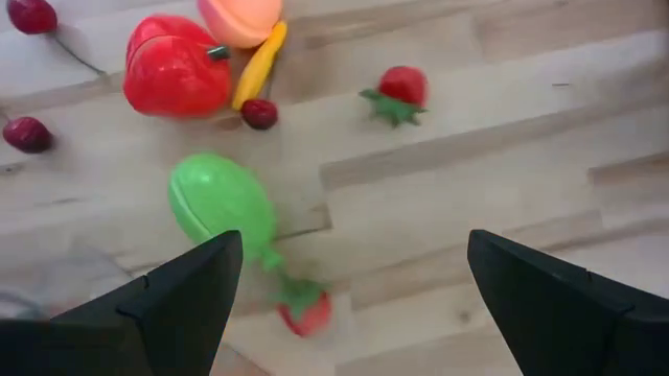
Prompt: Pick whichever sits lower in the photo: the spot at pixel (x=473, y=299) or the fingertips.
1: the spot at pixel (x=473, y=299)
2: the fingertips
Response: 1

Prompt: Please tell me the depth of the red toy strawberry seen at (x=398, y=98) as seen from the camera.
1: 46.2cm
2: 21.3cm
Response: 2

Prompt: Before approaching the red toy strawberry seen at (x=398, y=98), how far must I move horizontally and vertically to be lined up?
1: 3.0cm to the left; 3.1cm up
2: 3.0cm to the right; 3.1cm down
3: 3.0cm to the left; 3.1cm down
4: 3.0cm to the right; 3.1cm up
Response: 4

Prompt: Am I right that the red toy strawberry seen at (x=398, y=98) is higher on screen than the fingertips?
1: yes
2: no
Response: 1

